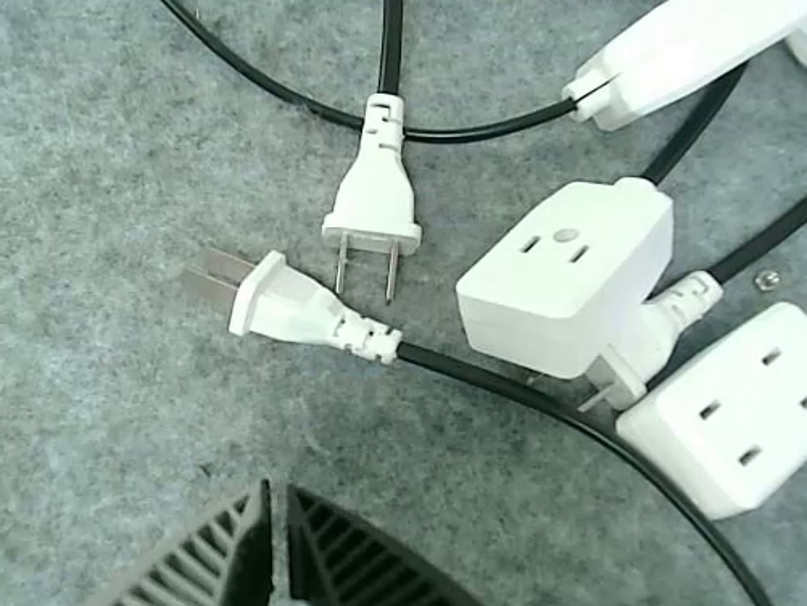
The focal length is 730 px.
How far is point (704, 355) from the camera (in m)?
0.136
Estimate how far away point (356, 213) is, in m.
0.144
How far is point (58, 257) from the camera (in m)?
0.150
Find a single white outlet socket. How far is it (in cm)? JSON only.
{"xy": [566, 287], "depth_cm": 12.2}
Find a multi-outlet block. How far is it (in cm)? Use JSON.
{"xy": [743, 408], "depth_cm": 13.3}
